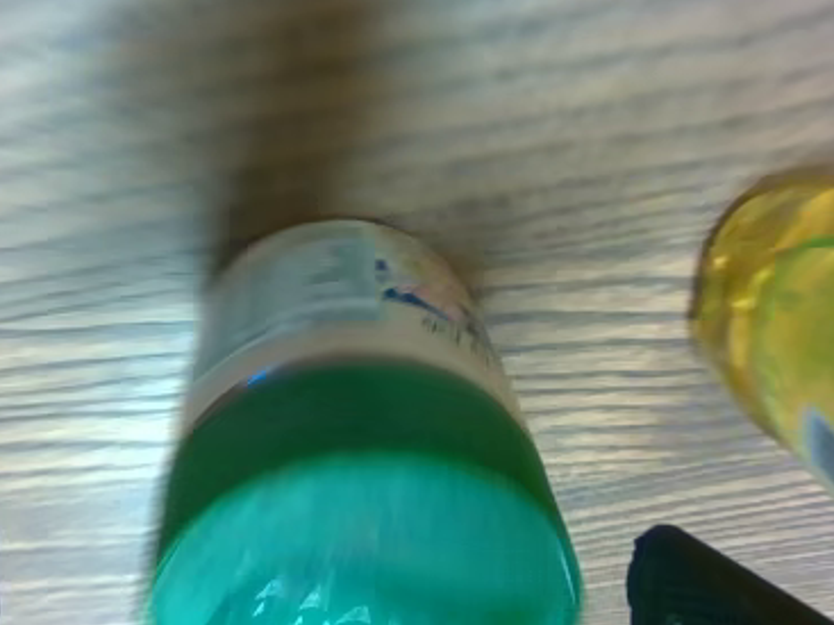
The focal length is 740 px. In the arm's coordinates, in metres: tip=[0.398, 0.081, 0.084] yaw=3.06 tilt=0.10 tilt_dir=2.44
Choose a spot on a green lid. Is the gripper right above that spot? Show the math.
Green lid: at (367, 578)
Going straight down, the gripper lands at: (328, 540)
Offset right in the image ≈ 0.005 m
Offset up in the image ≈ -0.006 m
Image right, in the arm's axes = (cos(yaw), sin(yaw)) = (cos(3.06), sin(3.06)) = (-0.997, 0.082)
Image up, in the arm's axes = (-sin(yaw), cos(yaw)) = (-0.082, -0.997)
Move = offset right * image right + offset up * image up = 0.005 * (-0.997, 0.082) + (-0.006) * (-0.082, -0.997) = (-0.004, 0.006) m
New position = tip + move = (0.398, 0.081) + (-0.004, 0.006) = (0.394, 0.087) m
Distance to move = sqrt((-0.004)^2 + 0.006^2) = 0.007 m
Lined up (within 0.02 m)? 0.007 < 0.02, so yes
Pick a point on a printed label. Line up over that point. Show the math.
Printed label: at (335, 292)
Going straight down, the gripper lands at: (328, 540)
Offset right in the image ≈ 0.005 m
Offset up in the image ≈ 0.012 m
Image right, in the arm's axes = (cos(yaw), sin(yaw)) = (cos(3.06), sin(3.06)) = (-0.997, 0.082)
Image up, in the arm's axes = (-sin(yaw), cos(yaw)) = (-0.082, -0.997)
Move = offset right * image right + offset up * image up = 0.005 * (-0.997, 0.082) + 0.012 * (-0.082, -0.997) = (-0.006, -0.012) m
New position = tip + move = (0.398, 0.081) + (-0.006, -0.012) = (0.392, 0.069) m
Distance to move = sqrt((-0.006)^2 + (-0.012)^2) = 0.013 m
Lined up already (within 0.02 m)? 0.013 < 0.02, so yes
